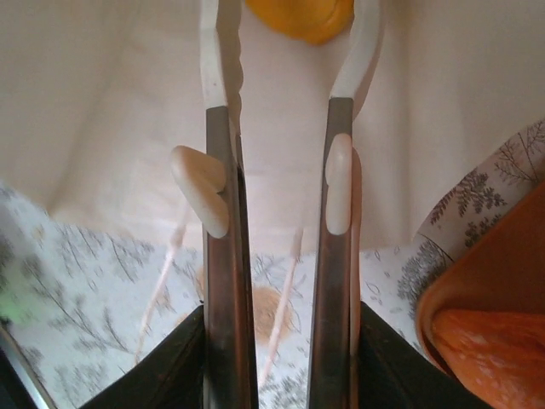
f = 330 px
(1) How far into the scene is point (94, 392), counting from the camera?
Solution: 24.1 centimeters
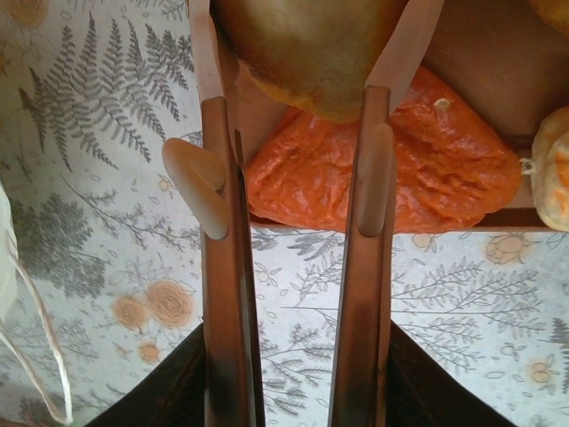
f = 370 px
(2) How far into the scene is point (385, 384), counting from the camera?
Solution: 7.7 centimeters
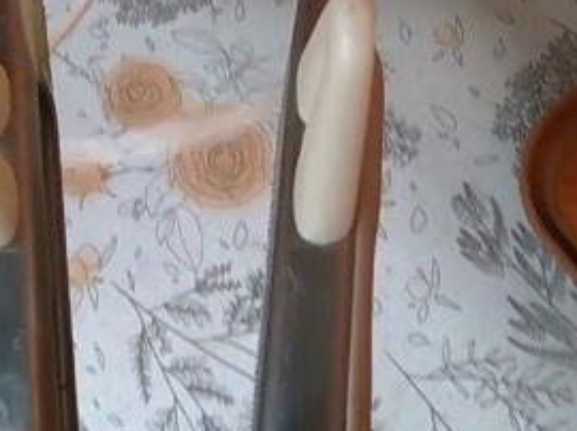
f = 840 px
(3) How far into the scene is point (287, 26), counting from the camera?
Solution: 32.3 centimeters
